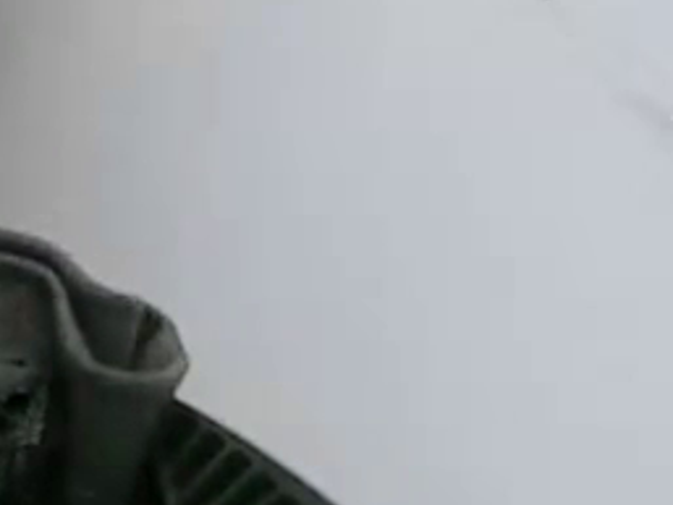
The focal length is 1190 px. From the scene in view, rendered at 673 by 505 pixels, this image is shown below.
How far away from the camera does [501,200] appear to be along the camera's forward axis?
0.530 metres

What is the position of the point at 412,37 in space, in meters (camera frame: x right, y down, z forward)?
(0.037, -0.105, 0.589)

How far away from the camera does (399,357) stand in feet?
1.827

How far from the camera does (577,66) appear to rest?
0.511m

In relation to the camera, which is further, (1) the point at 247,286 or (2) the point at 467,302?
(1) the point at 247,286

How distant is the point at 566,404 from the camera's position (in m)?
0.487

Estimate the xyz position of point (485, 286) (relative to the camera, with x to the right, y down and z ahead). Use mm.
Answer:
(63, 14, 528)

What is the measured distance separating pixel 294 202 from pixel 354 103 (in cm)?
6.3

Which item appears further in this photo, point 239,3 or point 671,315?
point 239,3

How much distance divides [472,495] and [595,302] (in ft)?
0.317

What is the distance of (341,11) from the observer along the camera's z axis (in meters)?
0.634

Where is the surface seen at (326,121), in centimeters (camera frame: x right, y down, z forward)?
(-0.5, -6.9, 62.7)

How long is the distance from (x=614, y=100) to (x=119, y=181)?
376 millimetres

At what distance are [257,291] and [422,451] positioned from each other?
14.8 centimetres

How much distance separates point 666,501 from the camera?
0.450 metres

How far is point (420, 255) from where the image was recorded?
559 mm

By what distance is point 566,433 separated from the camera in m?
0.484

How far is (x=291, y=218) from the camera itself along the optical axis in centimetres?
63.3

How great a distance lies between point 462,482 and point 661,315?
0.370 ft

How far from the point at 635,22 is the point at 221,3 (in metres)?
0.304
